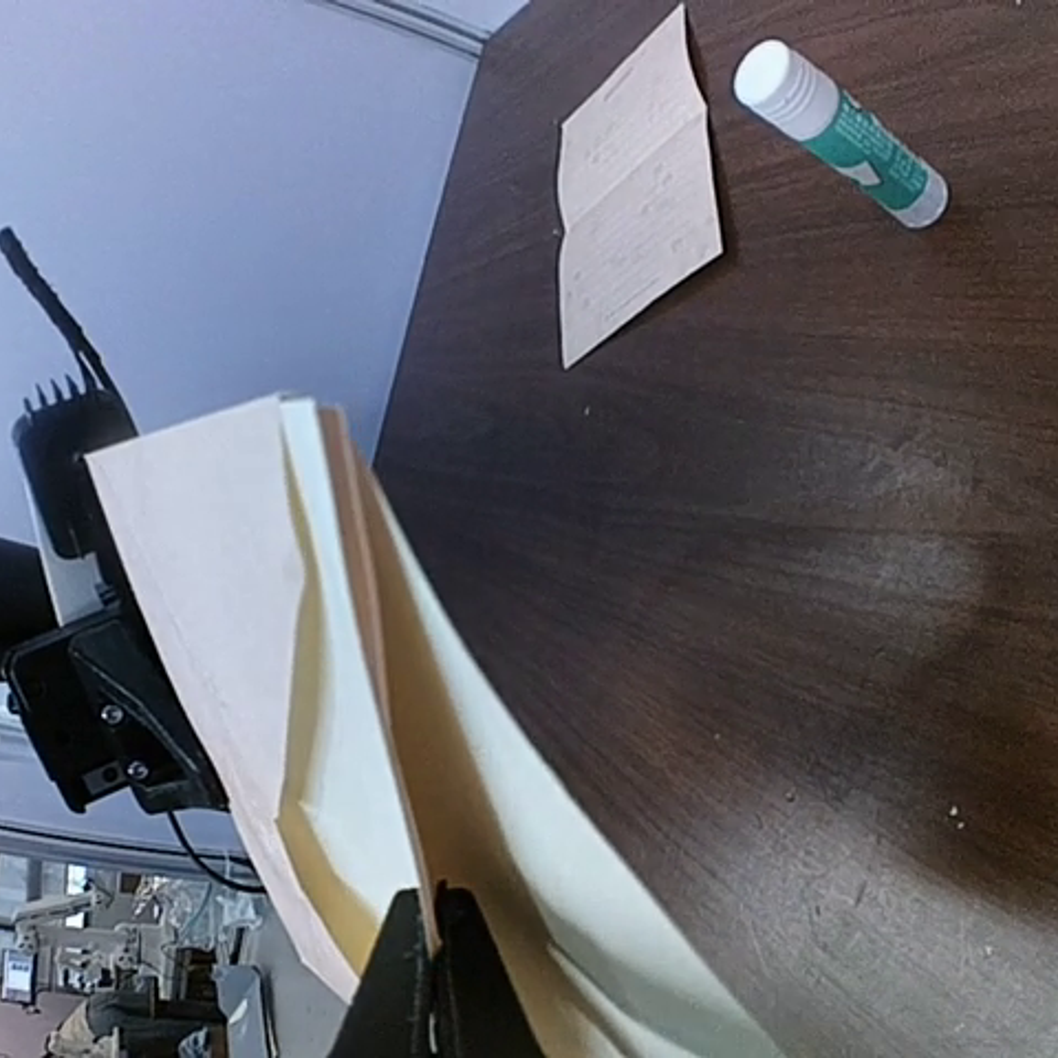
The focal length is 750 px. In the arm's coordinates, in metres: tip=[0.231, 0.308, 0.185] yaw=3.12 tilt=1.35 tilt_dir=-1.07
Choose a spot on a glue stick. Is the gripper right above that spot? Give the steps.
Glue stick: at (779, 87)
Spot straight below the gripper: (998, 855)
Offset right in the picture ≈ 0.073 m, after correcting for the viewing angle (in raw pixels, the point is left of the landing spot)
Offset up in the picture ≈ 0.192 m
Picture right, in the arm's axes = (cos(yaw), sin(yaw)) = (cos(3.12), sin(3.12)) = (-1.000, 0.022)
Picture up, in the arm's axes = (-sin(yaw), cos(yaw)) = (-0.022, -1.000)
Move = offset right × picture right + offset up × picture up = 0.073 × (-1.000, 0.022) + 0.192 × (-0.022, -1.000) = (-0.077, -0.190) m
New position = tip + move = (0.231, 0.308) + (-0.077, -0.190) = (0.154, 0.118) m
Length of the move = √((-0.077)² + (-0.190)²) = 0.205 m
Lined up (within 0.02 m)? 0.205 ≥ 0.02, so no
